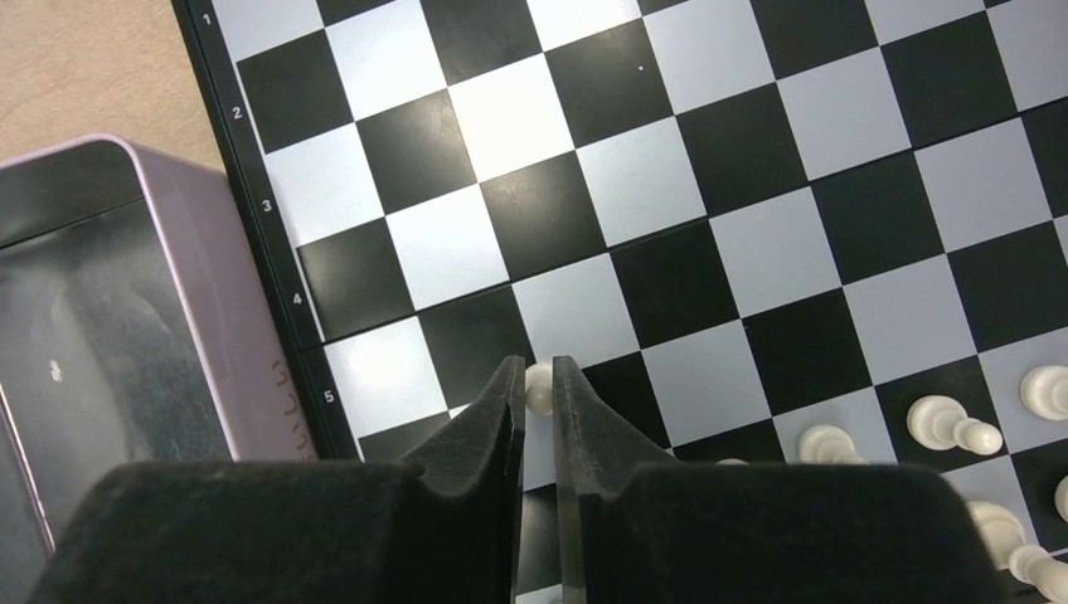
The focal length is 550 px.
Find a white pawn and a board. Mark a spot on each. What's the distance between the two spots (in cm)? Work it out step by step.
White pawn: pixel (943, 428), depth ≈ 15.5 cm
Board: pixel (721, 195), depth ≈ 16.4 cm
Difference across the image ≈ 9.2 cm
Depth difference = 16.4 − 15.5 = 0.9 cm
Distance = √(difference across the image² + depth difference²) = √(9.2² + 0.9²) = 9.2 cm
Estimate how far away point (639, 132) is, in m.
0.165
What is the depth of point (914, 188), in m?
0.160
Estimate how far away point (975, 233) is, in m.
0.159
